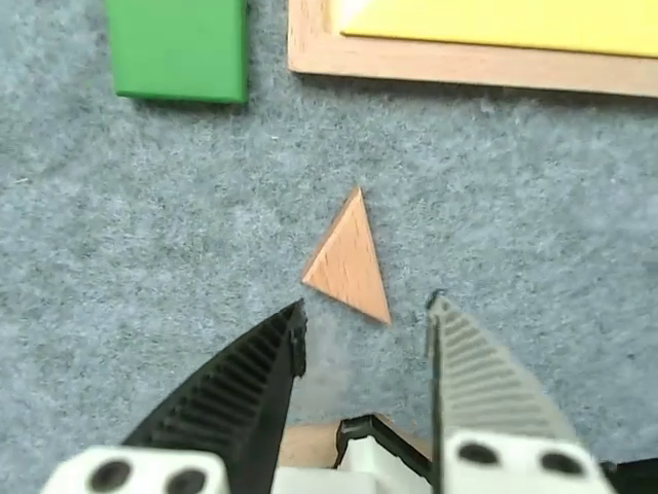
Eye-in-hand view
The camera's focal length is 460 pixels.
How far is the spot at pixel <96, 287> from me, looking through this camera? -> 0.159 m
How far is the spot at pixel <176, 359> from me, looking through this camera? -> 0.169 m
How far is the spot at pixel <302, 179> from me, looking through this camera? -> 0.143 m
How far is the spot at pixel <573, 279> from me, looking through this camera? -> 0.155 m
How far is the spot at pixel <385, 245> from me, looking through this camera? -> 0.151 m
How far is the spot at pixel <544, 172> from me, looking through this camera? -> 0.141 m
